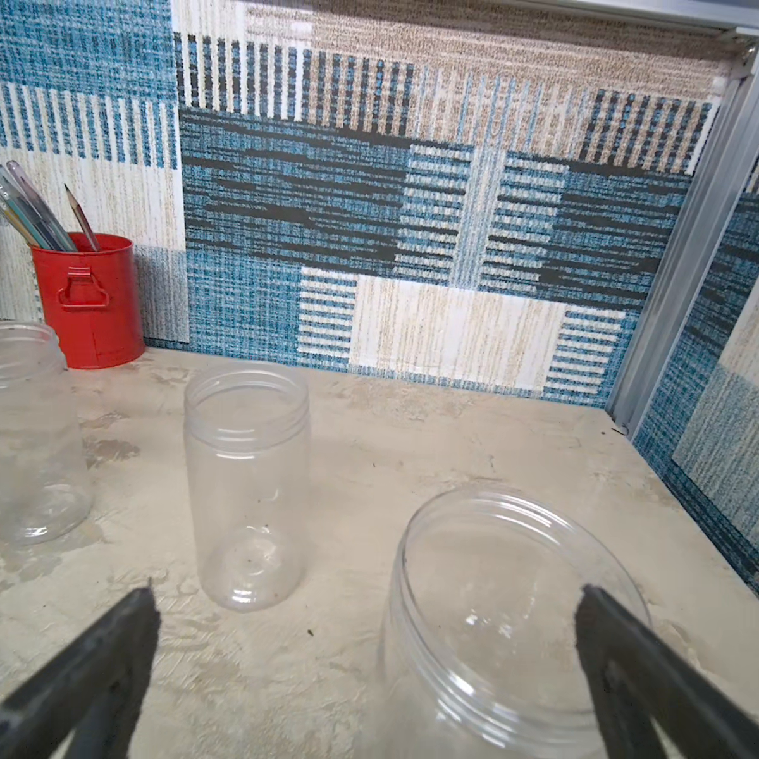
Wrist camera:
Q: vertical offset, wrist-cam image, gripper line to the wide jar seen at (477, 689)
A) up by 3.8 cm B) down by 3.8 cm
A: B
